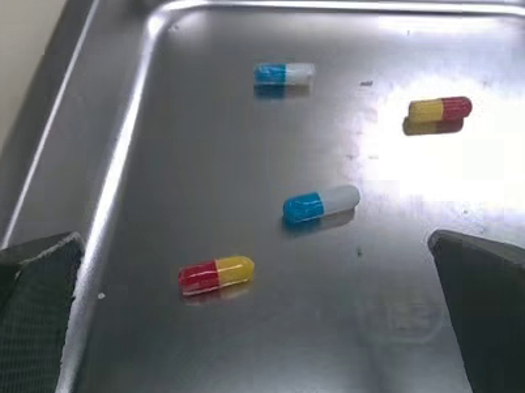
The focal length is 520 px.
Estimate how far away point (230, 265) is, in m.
0.139
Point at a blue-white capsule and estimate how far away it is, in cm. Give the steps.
Pixel: (320, 204)
Edges: (284, 213), (360, 194)
Span in the image = √((360 − 284)² + (213 − 194)²) = 78 px
Actual span ≈ 2.4 cm
Distance = focal length × actual span ÷ span in the image = 520 × 2.4 ÷ 78 = 16.0 cm
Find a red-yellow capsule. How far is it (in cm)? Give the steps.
Pixel: (453, 109)
Edges: (408, 112), (471, 107)
Span in the image = √((471 − 408)² + (112 − 107)²) = 63 px
Actual span ≈ 2.0 cm
Distance = focal length × actual span ÷ span in the image = 520 × 2.0 ÷ 63 = 16.5 cm
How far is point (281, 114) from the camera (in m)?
0.176
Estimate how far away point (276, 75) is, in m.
0.182
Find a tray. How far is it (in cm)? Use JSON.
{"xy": [308, 389], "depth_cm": 12.3}
